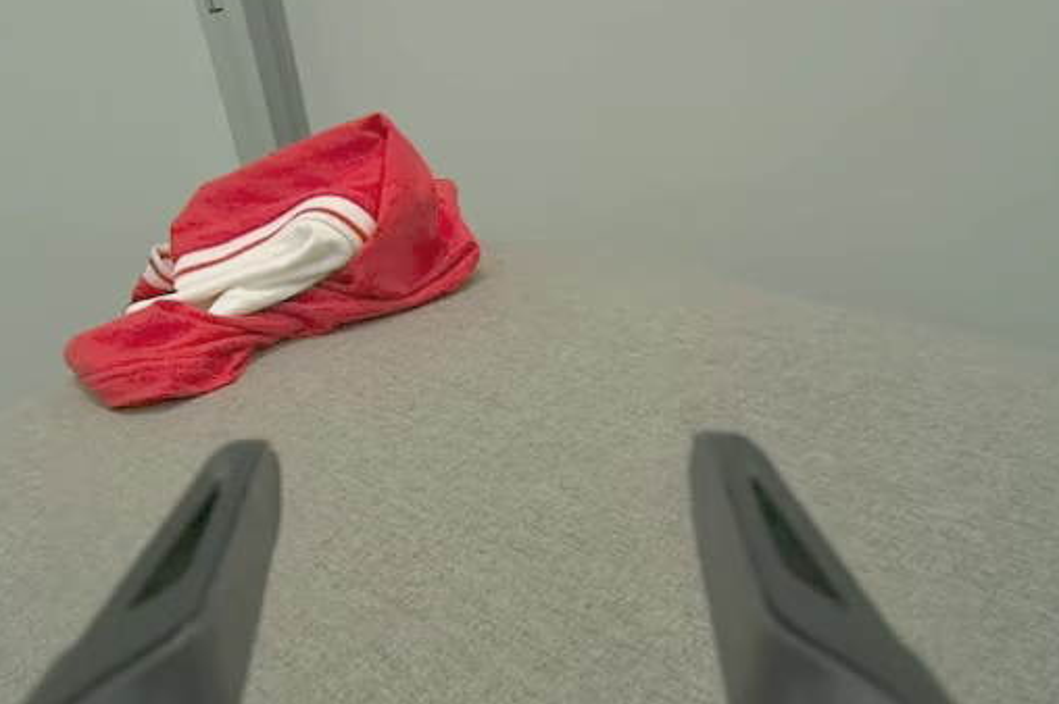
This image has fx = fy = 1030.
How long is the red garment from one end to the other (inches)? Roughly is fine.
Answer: 8
